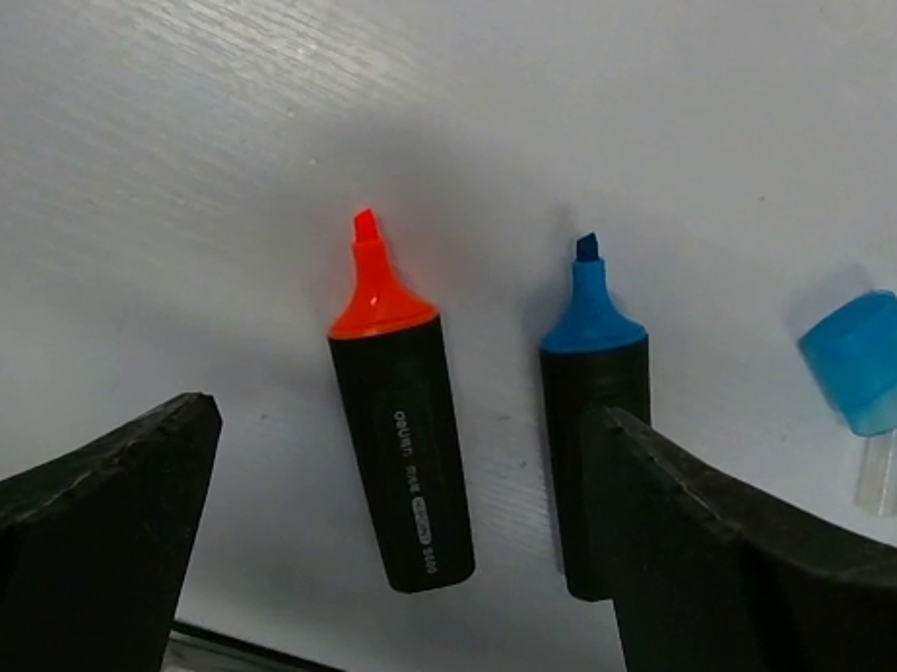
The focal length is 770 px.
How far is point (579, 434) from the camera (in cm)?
19.1
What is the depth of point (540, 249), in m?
0.192
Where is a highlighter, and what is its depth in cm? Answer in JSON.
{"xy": [385, 340], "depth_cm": 17.9}
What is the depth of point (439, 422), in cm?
18.8
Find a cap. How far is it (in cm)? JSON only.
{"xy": [864, 354], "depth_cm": 19.6}
